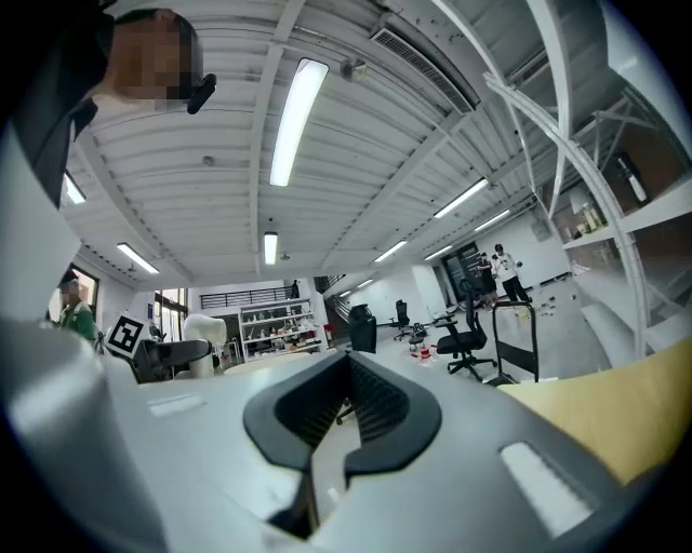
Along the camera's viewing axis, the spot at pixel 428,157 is 168.5 cm out.
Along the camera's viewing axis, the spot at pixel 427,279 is 519.0 cm out.
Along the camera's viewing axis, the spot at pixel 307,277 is 484.9 cm out.
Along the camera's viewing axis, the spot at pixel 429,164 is 203.5 cm out.
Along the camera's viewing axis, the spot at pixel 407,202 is 290.3 cm out.
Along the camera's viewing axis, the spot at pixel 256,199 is 175.6 cm out.
